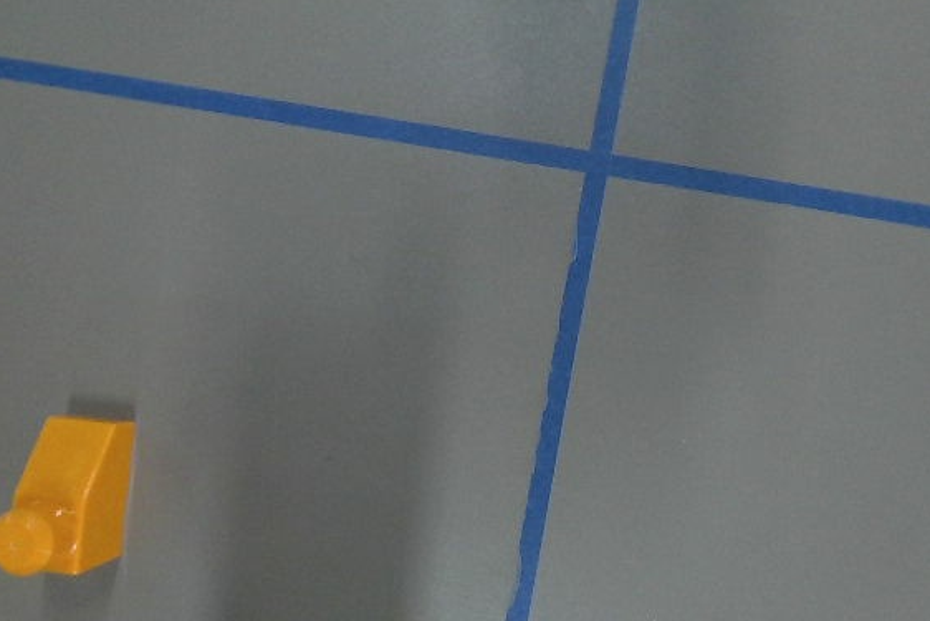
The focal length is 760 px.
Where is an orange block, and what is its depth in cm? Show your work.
Pixel: (63, 525)
Endpoints: (53, 572), (69, 415)
Size in the image = √((69 − 53)² + (572 − 415)²) = 158 px
Physical size ≈ 6.8 cm
Depth = focal length × physical size / size in the image = 760 × 6.8 / 158 = 32.7 cm
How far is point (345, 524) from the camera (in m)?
0.355
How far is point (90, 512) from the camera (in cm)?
32.8
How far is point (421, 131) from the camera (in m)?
0.353
